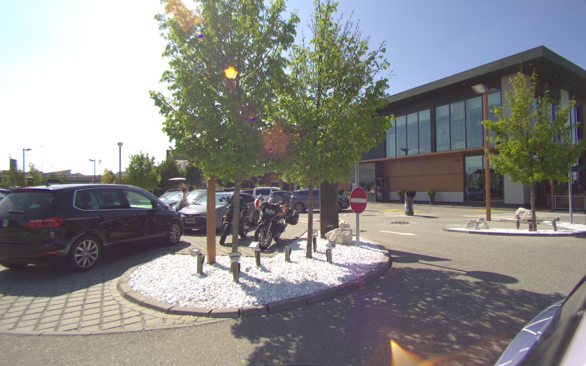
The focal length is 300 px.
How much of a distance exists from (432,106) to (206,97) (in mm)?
25445

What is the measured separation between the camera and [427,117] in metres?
26.5

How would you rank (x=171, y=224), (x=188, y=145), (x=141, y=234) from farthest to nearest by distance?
(x=171, y=224)
(x=141, y=234)
(x=188, y=145)

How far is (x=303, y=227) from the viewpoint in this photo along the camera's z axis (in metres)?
11.8

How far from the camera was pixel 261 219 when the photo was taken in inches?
305

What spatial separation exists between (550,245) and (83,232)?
10.1 m

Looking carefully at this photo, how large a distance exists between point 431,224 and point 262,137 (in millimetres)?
10143

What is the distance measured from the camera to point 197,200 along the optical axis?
11.7 m

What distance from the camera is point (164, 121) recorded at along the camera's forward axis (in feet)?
15.4

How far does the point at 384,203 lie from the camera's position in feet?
88.8

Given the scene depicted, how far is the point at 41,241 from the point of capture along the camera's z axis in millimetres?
4896

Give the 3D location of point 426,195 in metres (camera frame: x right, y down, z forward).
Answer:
(11.65, 1.30, 25.73)

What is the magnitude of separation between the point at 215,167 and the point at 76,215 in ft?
8.95

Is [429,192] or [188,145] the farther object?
[429,192]

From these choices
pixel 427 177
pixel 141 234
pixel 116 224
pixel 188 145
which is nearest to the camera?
pixel 188 145

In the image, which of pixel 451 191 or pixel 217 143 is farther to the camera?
pixel 451 191

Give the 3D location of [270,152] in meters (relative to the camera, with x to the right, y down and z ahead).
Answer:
(-0.29, -0.40, 4.62)

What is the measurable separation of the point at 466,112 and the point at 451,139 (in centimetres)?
222

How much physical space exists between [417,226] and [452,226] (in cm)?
130

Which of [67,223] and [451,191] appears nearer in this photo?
[67,223]

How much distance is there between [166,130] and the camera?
185 inches

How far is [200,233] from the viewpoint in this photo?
10329 millimetres

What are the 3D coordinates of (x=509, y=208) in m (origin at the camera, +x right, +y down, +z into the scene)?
(14.05, 1.76, 19.30)
